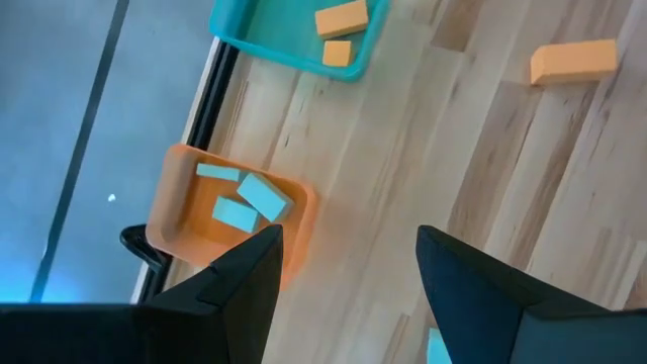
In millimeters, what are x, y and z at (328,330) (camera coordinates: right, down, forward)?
(3, 174, 391)

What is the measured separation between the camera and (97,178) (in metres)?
1.724

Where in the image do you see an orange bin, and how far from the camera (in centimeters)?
(172,203), 41.1 centimeters

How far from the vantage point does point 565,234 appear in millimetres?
327

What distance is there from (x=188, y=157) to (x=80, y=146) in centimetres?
180.2

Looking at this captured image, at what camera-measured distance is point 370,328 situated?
378 mm

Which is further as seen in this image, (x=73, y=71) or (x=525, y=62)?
(x=73, y=71)

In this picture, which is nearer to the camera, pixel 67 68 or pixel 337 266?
pixel 337 266

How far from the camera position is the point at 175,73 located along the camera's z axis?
160.6 cm

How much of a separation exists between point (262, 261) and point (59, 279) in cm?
228.6

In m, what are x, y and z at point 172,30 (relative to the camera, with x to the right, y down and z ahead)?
(-0.765, -0.770, 1.619)

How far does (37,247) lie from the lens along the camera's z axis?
1.822 metres

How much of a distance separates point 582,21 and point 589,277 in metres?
0.257

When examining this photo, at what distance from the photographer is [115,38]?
1718mm

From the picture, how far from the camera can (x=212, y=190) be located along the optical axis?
1.435 ft

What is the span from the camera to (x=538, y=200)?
13.16 inches

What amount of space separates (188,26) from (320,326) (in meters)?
1.666

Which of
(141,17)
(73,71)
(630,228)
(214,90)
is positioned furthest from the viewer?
(73,71)
